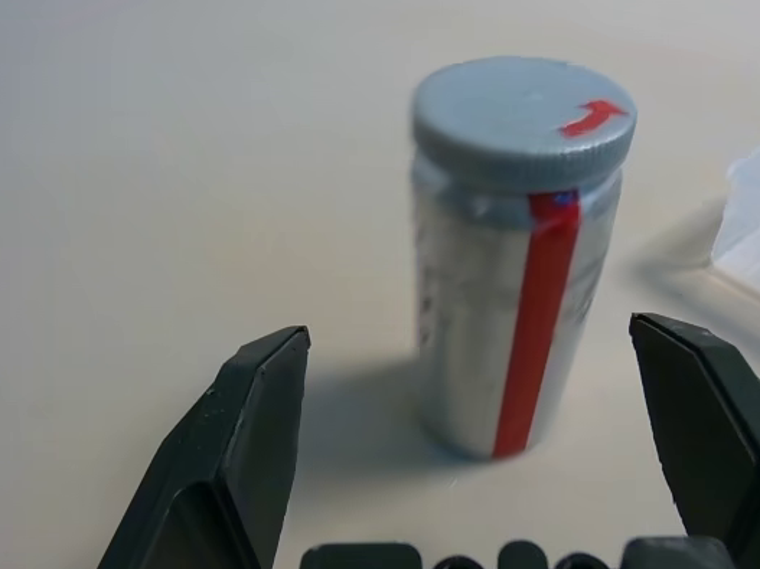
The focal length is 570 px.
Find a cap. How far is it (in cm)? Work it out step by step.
Pixel: (506, 123)
Edge pixels: (413, 124), (635, 124)
Size in the image = 635 - 413 = 222 px
Real size ≈ 5.0 cm
Distance from the camera = focal length * real size / size in the image = 570 * 5.0 / 222 = 12.8 cm
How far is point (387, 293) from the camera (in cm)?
24.0
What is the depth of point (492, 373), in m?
0.163
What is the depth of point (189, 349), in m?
0.213
